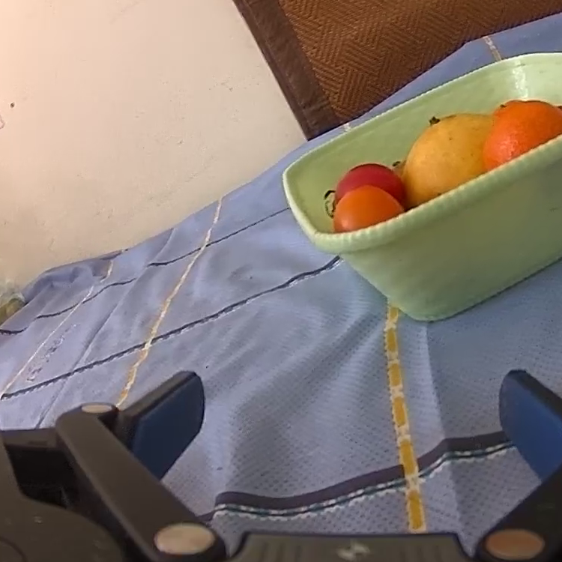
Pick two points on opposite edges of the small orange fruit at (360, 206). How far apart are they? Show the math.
Actual size ≈ 2.4 cm
Endpoints: (333, 215), (394, 197)
Size in pixels = √((394 − 333)² + (215 − 197)²) = 64 px
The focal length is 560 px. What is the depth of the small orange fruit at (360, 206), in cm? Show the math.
Depth = focal length × actual size ÷ size in pixels = 560 × 2.4 ÷ 64 = 21.0 cm
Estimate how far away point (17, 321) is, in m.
0.546
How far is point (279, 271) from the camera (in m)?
0.335
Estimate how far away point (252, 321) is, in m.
0.292
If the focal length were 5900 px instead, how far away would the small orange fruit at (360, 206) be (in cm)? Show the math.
Depth = focal length × actual size ÷ size in pixels = 5900 × 2.4 ÷ 64 = 221.2 cm
